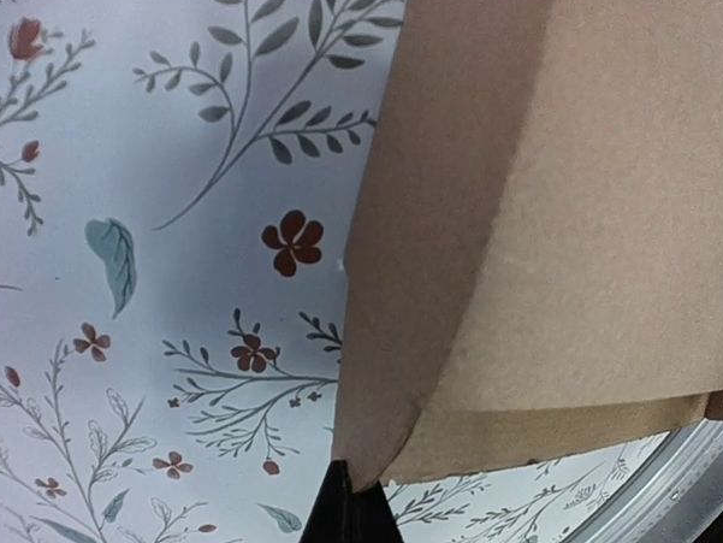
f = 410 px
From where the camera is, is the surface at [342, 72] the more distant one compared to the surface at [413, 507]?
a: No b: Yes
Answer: a
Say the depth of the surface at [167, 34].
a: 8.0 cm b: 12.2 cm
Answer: a
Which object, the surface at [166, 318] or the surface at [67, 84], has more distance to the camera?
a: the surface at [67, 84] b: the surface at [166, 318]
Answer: b
